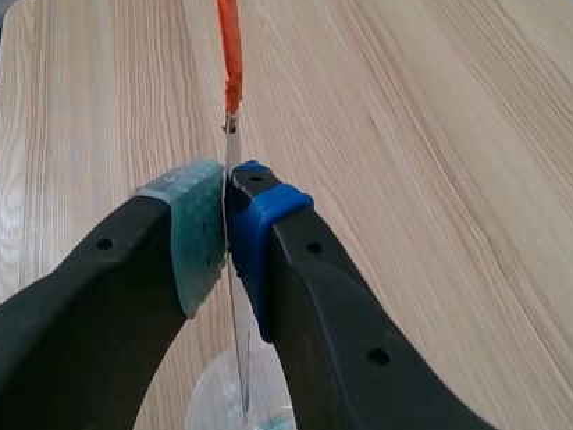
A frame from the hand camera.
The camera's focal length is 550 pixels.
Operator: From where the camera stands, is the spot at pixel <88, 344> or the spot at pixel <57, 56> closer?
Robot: the spot at pixel <88, 344>
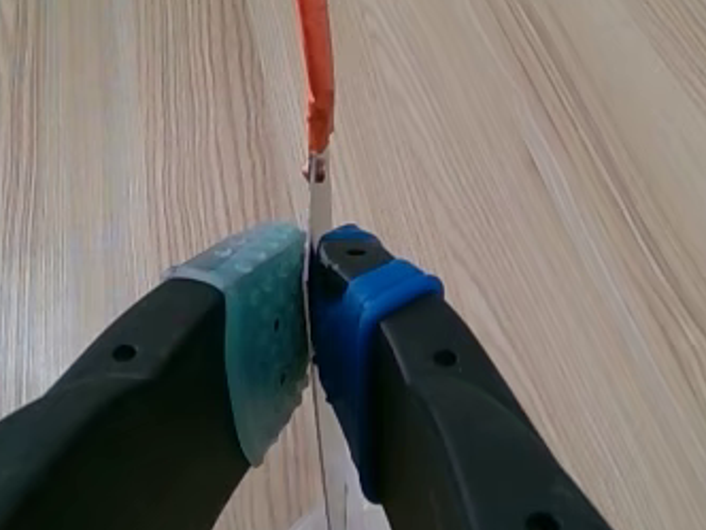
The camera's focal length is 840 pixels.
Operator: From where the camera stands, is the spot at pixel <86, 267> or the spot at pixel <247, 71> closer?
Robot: the spot at pixel <86, 267>
